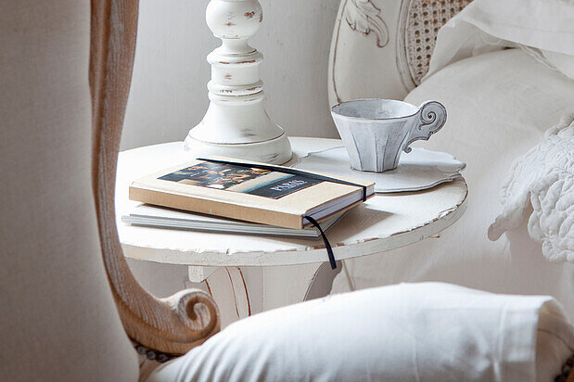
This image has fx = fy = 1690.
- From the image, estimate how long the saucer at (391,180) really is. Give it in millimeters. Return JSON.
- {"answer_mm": 178}
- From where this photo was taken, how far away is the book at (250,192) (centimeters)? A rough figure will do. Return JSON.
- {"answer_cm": 168}
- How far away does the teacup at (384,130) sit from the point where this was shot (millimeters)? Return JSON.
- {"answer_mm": 1792}
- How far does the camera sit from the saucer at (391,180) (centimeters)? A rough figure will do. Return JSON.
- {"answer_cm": 180}
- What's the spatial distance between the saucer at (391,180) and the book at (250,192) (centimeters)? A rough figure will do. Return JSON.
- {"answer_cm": 18}
